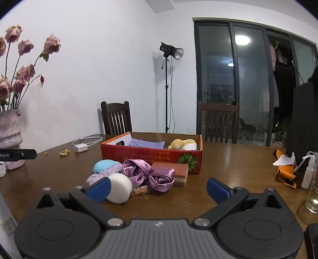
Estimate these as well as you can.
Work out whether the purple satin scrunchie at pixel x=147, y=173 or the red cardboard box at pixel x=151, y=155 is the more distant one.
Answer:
The red cardboard box.
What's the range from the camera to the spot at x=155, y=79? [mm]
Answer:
2028 millimeters.
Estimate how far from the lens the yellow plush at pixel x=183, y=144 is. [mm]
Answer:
552 millimeters.
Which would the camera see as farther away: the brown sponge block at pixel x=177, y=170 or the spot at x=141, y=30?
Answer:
The spot at x=141, y=30.
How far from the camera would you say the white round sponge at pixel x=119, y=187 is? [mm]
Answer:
268 millimeters.
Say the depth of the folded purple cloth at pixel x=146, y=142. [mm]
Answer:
621 millimeters.
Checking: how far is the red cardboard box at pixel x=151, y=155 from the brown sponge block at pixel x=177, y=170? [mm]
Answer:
99 millimeters.
